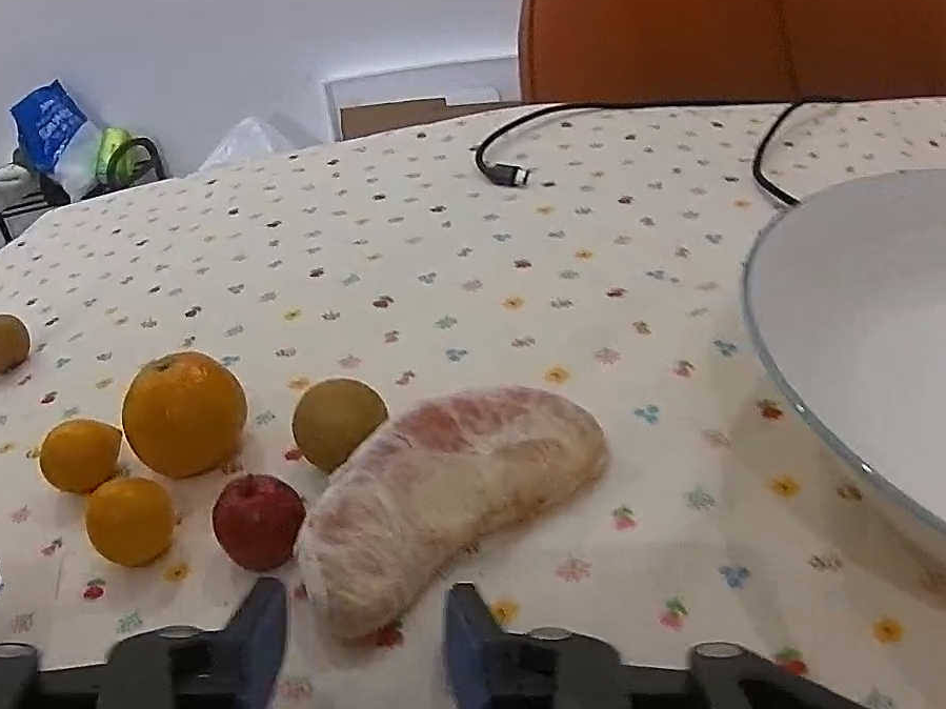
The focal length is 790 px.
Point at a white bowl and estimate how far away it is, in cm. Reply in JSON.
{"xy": [867, 306], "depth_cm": 20.4}
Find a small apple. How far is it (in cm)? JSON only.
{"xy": [259, 522], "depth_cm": 19.5}
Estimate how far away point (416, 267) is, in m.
0.318
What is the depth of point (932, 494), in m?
0.154
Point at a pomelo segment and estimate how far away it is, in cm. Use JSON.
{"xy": [451, 490], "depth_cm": 19.1}
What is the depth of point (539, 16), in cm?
47.0
